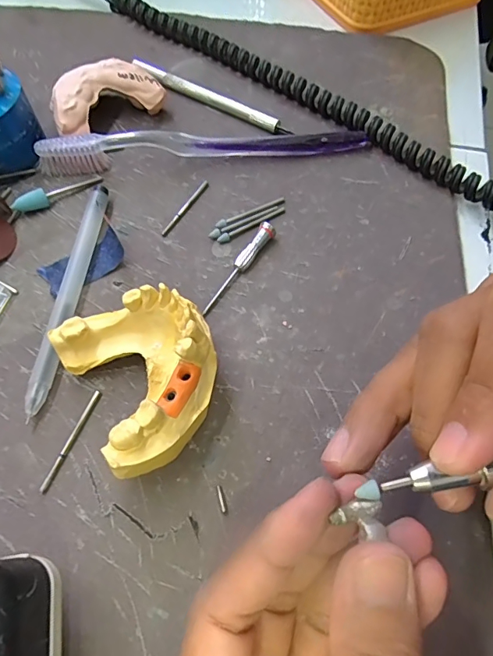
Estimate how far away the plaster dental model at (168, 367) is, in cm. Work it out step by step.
Edge pixels: (75, 316), (148, 473)
True size across the view: about 6.9 cm
Apparent size = sqrt((148 - 75)^2 + (473 - 316)^2) = 173 px
Focal length: about 440 px
Depth = focal length * true size / apparent size = 440 * 6.9 / 173 = 17.5 cm
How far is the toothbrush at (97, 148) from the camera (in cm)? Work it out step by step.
Edge pixels: (37, 156), (365, 135)
True size across the view: about 18.9 cm
Apparent size = sqrt((365 - 37)^2 + (156 - 135)^2) = 329 px
Depth = focal length * true size / apparent size = 440 * 18.9 / 329 = 25.3 cm
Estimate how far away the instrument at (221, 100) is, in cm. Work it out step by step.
Edge pixels: (133, 63), (291, 133)
True size across the view: about 11.1 cm
Apparent size = sqrt((291 - 133)^2 + (133 - 63)^2) = 173 px
Depth = focal length * true size / apparent size = 440 * 11.1 / 173 = 28.2 cm
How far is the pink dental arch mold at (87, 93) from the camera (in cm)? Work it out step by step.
Edge pixels: (53, 121), (166, 90)
True size across the view: about 7.0 cm
Apparent size = sqrt((166 - 53)^2 + (121 - 90)^2) = 117 px
Depth = focal length * true size / apparent size = 440 * 7.0 / 117 = 26.3 cm
